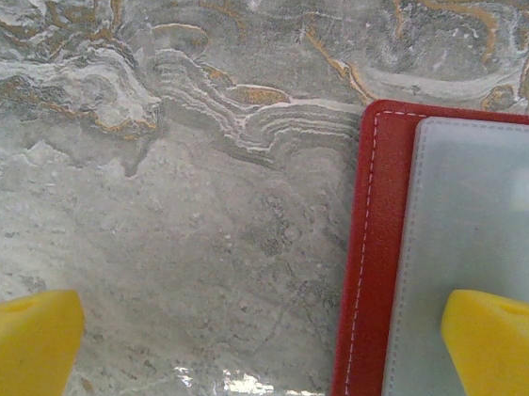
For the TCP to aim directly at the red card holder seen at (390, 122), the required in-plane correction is 33 millimetres right and 42 millimetres up.
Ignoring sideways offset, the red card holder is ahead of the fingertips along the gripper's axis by 25 millimetres.
